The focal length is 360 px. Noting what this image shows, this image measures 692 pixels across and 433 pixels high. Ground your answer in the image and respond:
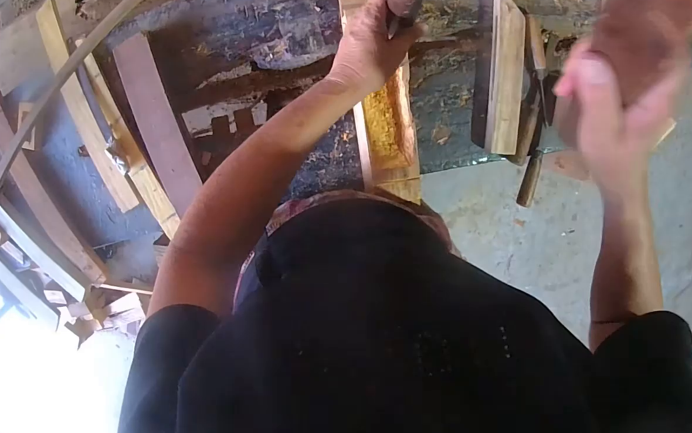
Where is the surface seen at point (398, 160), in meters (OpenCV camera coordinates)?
(0.079, -0.087, 0.549)

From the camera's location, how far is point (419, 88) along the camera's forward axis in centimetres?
55.4

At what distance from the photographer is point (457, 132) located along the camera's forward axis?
574mm

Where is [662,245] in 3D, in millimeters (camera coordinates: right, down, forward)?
(1845, 165, 1510)

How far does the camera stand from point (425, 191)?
1.30 metres

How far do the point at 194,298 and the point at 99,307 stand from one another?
156.6cm

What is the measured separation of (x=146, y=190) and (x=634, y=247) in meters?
0.69

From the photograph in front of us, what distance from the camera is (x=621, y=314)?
0.855 feet

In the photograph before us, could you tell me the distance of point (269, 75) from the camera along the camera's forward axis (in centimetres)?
70.3

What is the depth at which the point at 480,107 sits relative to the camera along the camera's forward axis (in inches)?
22.14

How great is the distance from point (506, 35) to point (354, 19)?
0.32 m

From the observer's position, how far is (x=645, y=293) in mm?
240

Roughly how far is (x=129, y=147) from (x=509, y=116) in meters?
0.65

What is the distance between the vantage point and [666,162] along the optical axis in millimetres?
1338

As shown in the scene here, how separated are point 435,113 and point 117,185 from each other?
0.57 meters

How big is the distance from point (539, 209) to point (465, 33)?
41.28 inches

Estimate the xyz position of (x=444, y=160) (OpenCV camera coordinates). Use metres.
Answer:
(0.165, -0.095, 0.590)

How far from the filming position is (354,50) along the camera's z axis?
313mm
